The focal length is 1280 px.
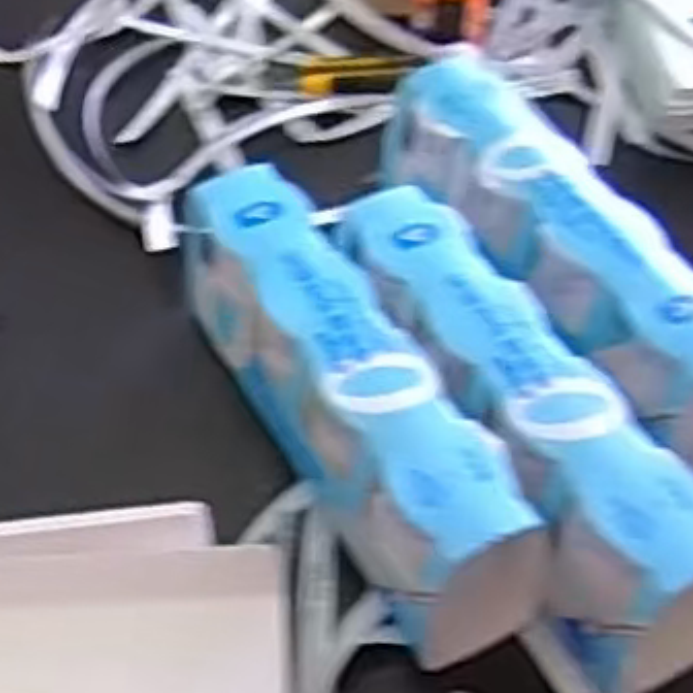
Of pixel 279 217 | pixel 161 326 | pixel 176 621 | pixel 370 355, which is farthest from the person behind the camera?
pixel 161 326

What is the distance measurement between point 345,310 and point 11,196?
0.964 ft

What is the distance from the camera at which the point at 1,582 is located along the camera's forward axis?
55.6cm

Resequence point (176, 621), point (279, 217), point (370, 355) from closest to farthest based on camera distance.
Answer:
point (176, 621)
point (370, 355)
point (279, 217)

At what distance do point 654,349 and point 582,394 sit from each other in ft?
0.183

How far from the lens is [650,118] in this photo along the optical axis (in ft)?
2.775

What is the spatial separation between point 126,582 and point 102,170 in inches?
14.17

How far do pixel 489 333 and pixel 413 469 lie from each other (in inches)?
3.61

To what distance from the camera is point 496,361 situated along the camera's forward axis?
61.5cm

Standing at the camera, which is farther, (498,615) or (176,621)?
(498,615)

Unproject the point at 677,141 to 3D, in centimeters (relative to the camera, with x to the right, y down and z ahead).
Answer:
(21.7, -13.5, 84.5)

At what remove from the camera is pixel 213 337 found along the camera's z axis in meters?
0.742

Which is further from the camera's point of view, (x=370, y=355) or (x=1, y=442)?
(x=1, y=442)

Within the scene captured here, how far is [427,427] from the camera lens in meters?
0.584

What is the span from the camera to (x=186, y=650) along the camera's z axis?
55.0 centimetres

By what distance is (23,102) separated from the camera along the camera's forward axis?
879 millimetres

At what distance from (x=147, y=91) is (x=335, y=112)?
0.136 meters

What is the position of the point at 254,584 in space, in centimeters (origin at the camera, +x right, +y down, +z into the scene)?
(-4.0, 10.5, 56.2)

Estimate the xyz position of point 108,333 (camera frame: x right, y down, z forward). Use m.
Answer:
(-0.141, -0.008, 0.750)

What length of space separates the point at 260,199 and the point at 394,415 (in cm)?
16.2

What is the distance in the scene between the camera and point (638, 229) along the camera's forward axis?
0.664 metres

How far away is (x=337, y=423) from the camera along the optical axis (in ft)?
1.977
